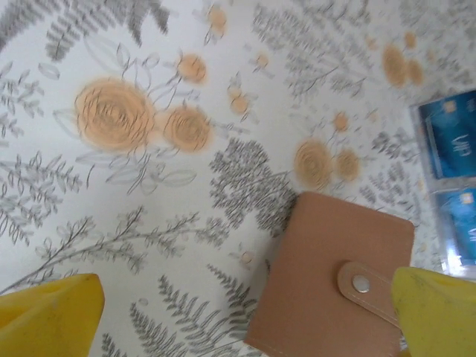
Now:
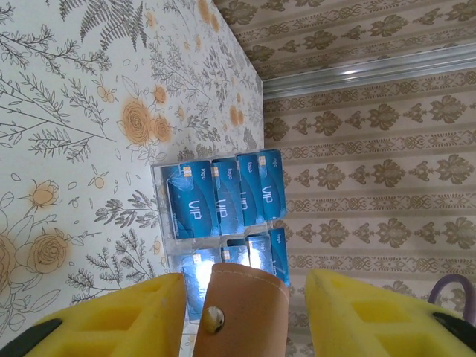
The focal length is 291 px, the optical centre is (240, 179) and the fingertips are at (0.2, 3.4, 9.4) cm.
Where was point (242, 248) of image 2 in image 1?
out of view
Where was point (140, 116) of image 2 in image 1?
[396, 61]
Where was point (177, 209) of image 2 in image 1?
[439, 147]
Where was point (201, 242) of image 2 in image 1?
[470, 182]
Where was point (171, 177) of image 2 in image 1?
[431, 115]
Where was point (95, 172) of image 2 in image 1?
[369, 108]
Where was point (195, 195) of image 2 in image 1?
[460, 131]
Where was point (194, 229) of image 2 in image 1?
[460, 167]
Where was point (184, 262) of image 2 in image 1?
[450, 202]
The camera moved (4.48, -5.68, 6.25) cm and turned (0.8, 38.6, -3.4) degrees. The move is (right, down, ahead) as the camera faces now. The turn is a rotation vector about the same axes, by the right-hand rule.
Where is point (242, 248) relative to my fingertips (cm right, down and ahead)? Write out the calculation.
Same point in image 1: out of view, so can't triangulate
Depth ≈ 35.0 cm
Right of the camera = (x − centre x) × depth / focal length = (242 − 240) × 35.0 / 291 = 0.2 cm
Down from the camera = (y − centre y) × depth / focal length = (248 − 179) × 35.0 / 291 = 8.3 cm
From the fingertips = (right, down, depth) − fingertips = (0.2, 8.3, 35.0) − (0.2, 3.4, 9.4) = (0.0, 4.9, 25.6) cm
Between the fingers? no
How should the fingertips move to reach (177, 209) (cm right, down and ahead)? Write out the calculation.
Same point in image 1: (439, 147)
Lens distortion: small
Without the rotation = (439, 147) rotated by (-0.8, -38.6, 3.4) degrees = (220, 161)
Disparity in y = 161 − 209 = -48 px
Pixels from centre = 161 − 179 = -18 px
Depth = (focal length × move down − pixels from centre × move ahead) / disparity = (291 × (-5.68) − (-18) × 6.25) / (-48) = (-1652.88 − (-112.5)) / (-48) = -1540.38 / (-48) = 32.1 cm
Right of the camera = (x − centre x) × depth / focal length = (177 − 240) × 32.1 / 291 = -6.9 cm
Down from the camera = (y − centre y) × depth / focal length = (209 − 179) × 32.1 / 291 = 3.3 cm
From the fingertips = (right, down, depth) − fingertips = (-6.9, 3.3, 32.1) − (0.2, 3.4, 9.4) = (-7.1, -0.1, 22.7) cm
Between the fingers? no
